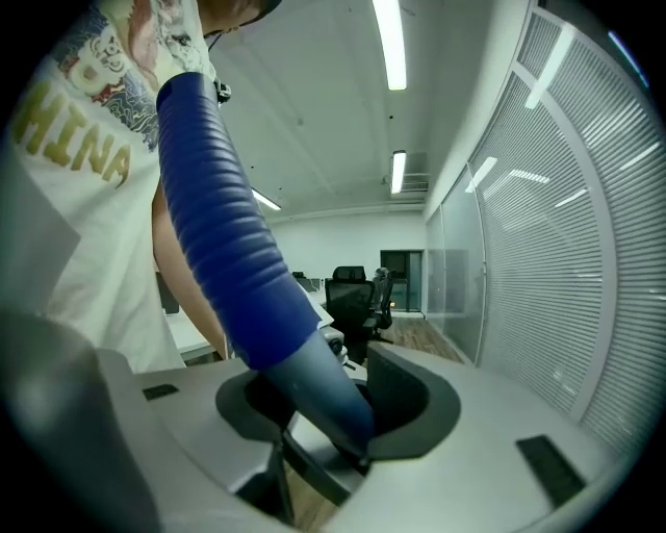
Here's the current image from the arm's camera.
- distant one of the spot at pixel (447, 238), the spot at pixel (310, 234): The spot at pixel (310, 234)
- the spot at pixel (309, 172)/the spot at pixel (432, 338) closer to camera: The spot at pixel (432, 338)
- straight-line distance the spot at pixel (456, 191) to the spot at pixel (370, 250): 2.77 metres
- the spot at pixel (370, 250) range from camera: 4.43 metres
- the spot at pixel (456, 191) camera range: 1.86 metres
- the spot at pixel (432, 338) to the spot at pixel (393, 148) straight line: 3.86 metres
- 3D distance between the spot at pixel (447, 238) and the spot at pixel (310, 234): 3.81 metres
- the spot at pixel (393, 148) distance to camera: 2.78 metres
